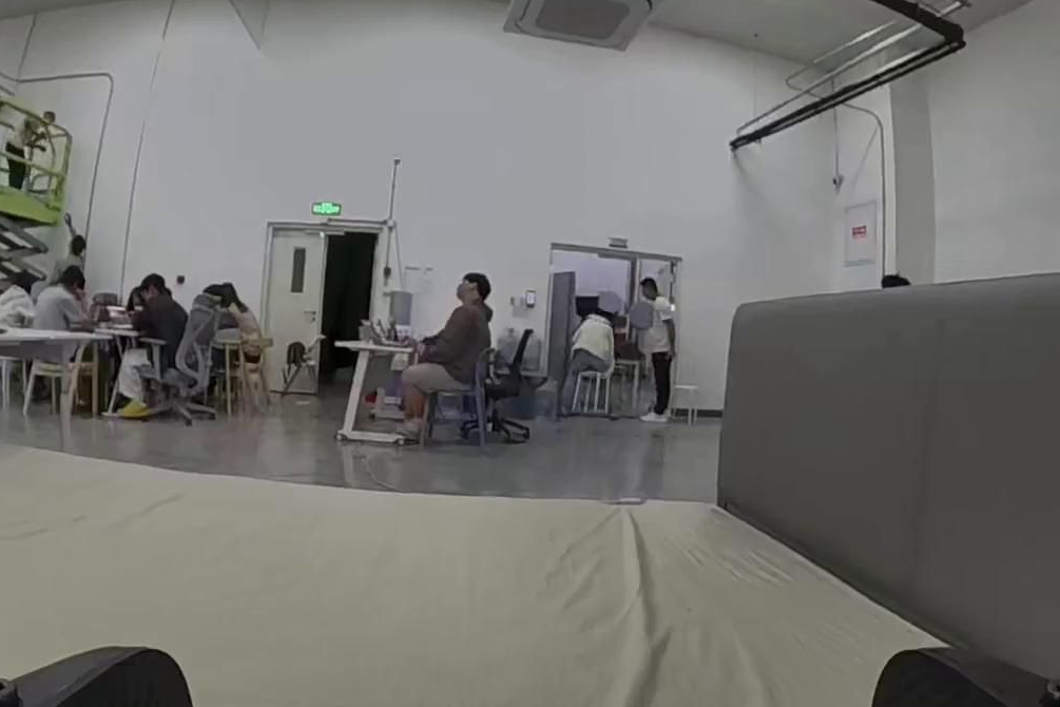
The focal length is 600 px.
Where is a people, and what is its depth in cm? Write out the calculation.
Pixel: (448, 359)
Opposite edges: (402, 431), (486, 301)
Size in the image = sqrt((486 - 402)^2 + (431 - 301)^2) = 155 px
Physical size ≈ 119.9 cm
Depth = focal length * physical size / size in the image = 600 * 119.9 / 155 = 464.1 cm
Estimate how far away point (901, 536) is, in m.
0.77
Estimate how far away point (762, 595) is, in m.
0.87
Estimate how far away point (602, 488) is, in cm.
370.1
